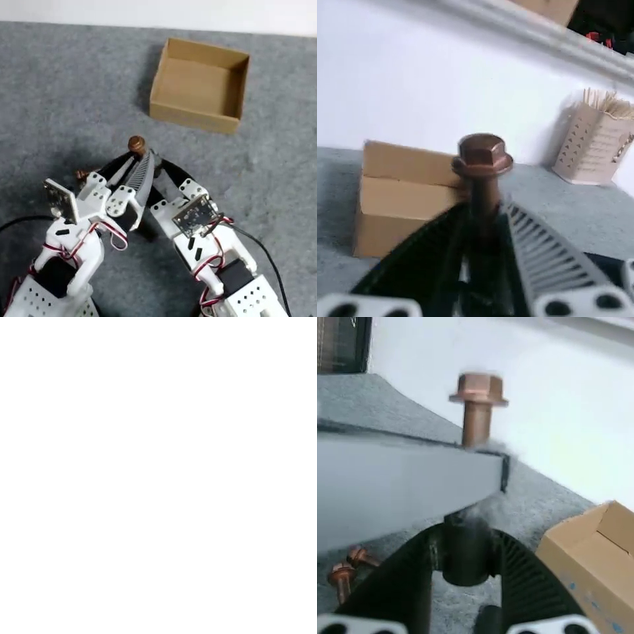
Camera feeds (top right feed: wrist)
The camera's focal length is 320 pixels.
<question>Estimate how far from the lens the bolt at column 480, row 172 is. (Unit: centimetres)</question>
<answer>11.0 centimeters</answer>
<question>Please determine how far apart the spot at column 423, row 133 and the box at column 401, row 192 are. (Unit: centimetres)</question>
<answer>13.0 centimeters</answer>
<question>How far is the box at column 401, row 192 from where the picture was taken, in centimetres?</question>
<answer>40.0 centimeters</answer>
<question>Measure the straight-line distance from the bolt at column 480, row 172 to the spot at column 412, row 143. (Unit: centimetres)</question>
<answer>40.6 centimeters</answer>
